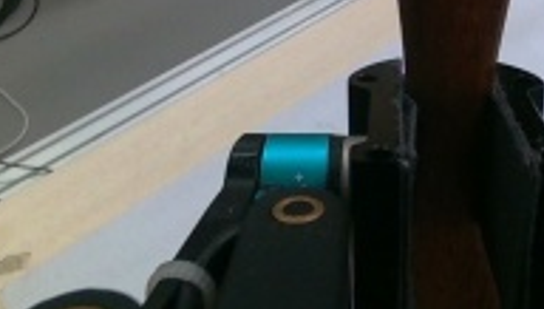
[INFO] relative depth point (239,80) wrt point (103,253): 8.4 centimetres
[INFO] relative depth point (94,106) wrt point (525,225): 124.2 centimetres
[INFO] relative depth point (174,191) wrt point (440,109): 37.8 centimetres
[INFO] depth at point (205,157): 48.9 centimetres
